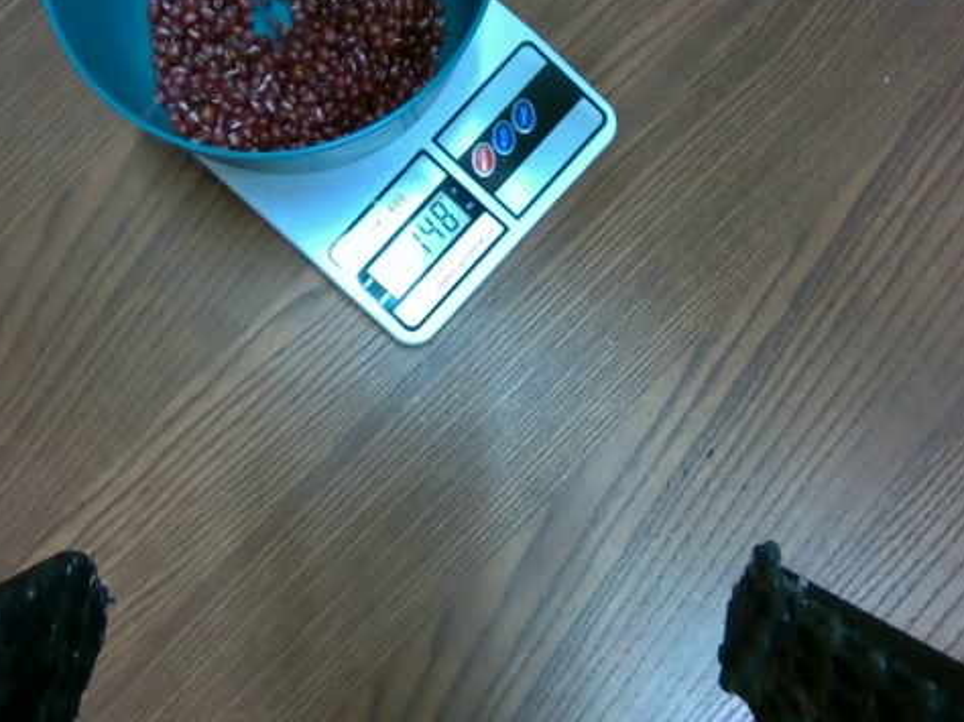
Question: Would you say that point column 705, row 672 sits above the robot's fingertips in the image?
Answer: no

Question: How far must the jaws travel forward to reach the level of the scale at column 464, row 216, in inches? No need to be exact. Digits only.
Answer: 9

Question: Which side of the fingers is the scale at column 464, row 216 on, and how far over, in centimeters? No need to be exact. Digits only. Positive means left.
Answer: -2

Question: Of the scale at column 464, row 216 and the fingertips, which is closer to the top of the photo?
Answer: the scale at column 464, row 216

